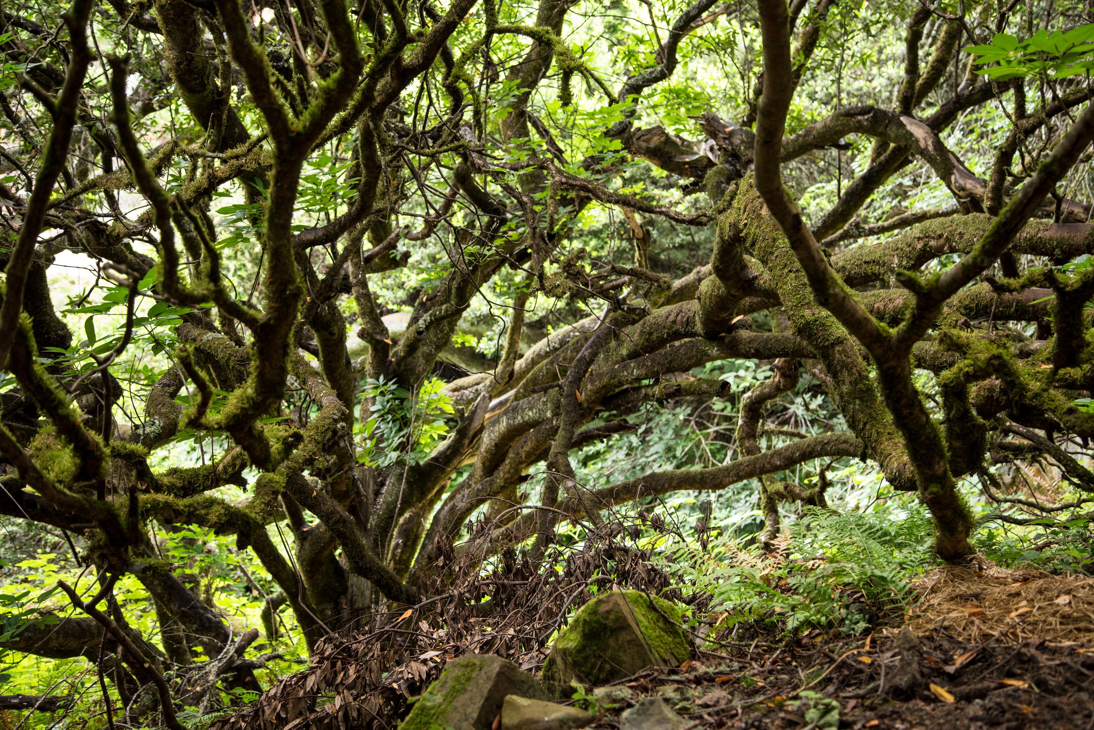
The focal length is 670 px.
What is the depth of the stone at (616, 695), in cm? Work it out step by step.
Opposite edges: (593, 698), (634, 692)
Real size ≈ 12.8 cm
Apparent size = sqrt((634 - 593)^2 + (698 - 692)^2) = 41 px
Depth = focal length * real size / apparent size = 670 * 12.8 / 41 = 209.2 cm
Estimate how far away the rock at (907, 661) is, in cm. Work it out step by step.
Opposite edges: (908, 626), (891, 695)
Real size ≈ 19.3 cm
Apparent size = sqrt((908 - 891)^2 + (695 - 626)^2) = 71 px
Depth = focal length * real size / apparent size = 670 * 19.3 / 71 = 182.1 cm
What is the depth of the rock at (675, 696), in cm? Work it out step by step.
Opposite edges: (656, 694), (691, 694)
Real size ≈ 10.9 cm
Apparent size = 691 - 656 = 35 px
Depth = focal length * real size / apparent size = 670 * 10.9 / 35 = 208.7 cm
